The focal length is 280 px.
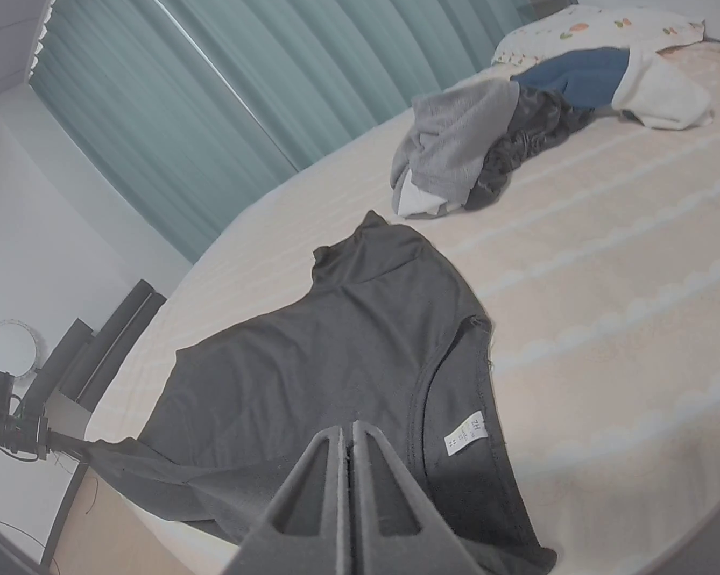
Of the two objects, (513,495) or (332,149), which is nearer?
(513,495)

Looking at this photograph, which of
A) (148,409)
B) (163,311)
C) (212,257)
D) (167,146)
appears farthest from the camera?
(167,146)

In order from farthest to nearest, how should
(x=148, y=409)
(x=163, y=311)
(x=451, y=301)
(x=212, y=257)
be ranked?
(x=212, y=257), (x=163, y=311), (x=148, y=409), (x=451, y=301)

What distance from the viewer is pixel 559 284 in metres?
0.211

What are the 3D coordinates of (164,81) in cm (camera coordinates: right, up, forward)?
(-123.2, 132.8, 127.1)

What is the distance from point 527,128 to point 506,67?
77.0 cm

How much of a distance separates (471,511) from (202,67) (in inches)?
80.99

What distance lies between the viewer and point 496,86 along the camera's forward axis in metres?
0.317

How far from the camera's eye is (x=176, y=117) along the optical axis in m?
1.448

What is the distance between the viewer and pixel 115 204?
1.907m

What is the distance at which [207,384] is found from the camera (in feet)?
1.315

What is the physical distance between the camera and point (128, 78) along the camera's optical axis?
48.31 inches

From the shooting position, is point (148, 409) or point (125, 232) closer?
point (148, 409)

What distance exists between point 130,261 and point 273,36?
212.5 cm

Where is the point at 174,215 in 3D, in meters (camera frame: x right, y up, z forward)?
(-1.584, 0.622, 2.054)

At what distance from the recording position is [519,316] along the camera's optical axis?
8.49 inches

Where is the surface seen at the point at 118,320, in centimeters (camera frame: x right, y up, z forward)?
(-196.4, -27.3, 179.7)

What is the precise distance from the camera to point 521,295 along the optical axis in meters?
0.228

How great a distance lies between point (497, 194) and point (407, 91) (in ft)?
4.303

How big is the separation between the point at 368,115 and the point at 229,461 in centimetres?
161.4

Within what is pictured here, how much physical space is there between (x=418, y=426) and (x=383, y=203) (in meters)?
0.407

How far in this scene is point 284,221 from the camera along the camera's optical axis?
83.9cm
